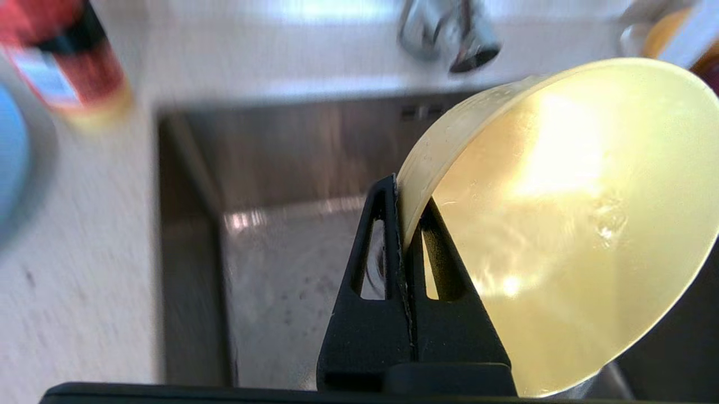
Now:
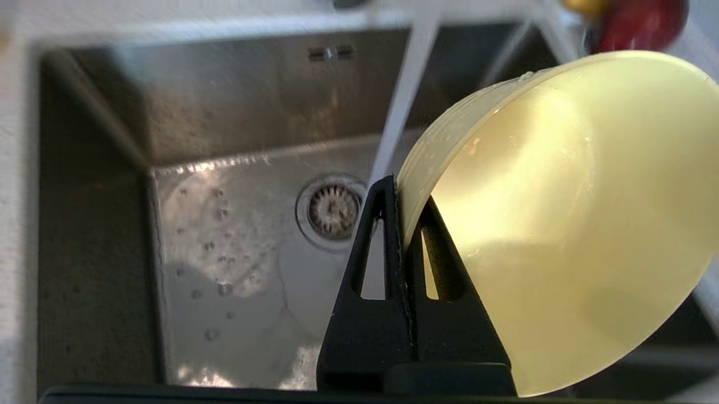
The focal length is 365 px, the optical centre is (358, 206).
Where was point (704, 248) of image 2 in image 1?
out of view
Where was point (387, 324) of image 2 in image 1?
on the gripper
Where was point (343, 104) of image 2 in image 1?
hidden
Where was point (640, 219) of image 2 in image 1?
out of view
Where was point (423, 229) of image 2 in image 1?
on the gripper
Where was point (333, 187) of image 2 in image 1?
hidden
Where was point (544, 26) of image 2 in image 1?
hidden
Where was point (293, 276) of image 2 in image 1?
hidden
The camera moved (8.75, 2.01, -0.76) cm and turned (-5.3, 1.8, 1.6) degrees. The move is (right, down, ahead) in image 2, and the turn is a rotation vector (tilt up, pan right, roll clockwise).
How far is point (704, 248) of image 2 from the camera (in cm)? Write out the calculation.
In image 1: out of view, so can't triangulate
Estimated depth ≈ 12.9 cm
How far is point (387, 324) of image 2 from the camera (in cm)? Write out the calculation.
In image 1: it moves with the camera, so can't triangulate
Estimated depth ≈ 8.0 cm
